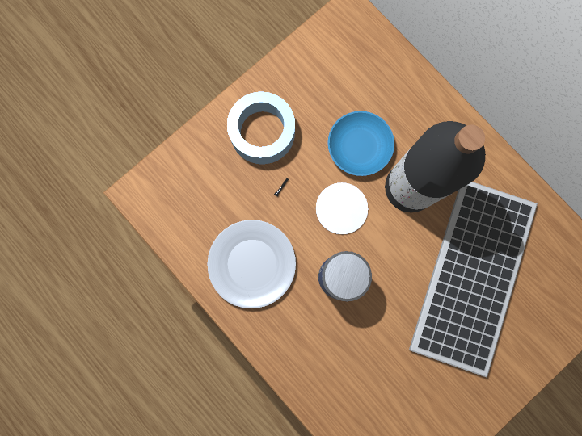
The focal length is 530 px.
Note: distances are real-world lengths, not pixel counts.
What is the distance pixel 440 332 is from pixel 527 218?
0.241 m

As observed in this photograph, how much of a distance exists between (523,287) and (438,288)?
5.81 inches

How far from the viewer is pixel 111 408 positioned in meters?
1.740

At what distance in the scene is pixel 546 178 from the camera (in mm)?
1080

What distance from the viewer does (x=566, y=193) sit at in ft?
3.488

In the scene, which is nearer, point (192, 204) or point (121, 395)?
point (192, 204)

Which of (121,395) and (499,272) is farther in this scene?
(121,395)

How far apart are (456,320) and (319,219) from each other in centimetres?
27.8

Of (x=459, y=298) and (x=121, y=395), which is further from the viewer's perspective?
(x=121, y=395)

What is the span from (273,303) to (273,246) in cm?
9.4

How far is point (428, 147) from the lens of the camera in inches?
26.29

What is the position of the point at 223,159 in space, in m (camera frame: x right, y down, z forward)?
(-0.117, -0.101, 0.921)

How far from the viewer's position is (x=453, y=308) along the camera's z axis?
87.7 cm

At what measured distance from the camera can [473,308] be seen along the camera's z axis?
87.3 cm

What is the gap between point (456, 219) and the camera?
2.936 ft

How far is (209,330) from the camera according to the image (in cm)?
177.2

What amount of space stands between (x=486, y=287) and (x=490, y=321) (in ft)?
0.180

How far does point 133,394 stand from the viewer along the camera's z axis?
68.72 inches

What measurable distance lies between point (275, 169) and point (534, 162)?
0.541 metres

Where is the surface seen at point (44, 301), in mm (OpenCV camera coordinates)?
(-822, 279, 1782)

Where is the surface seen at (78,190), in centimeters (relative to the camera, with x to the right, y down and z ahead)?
(-73.1, -9.3, 182.9)
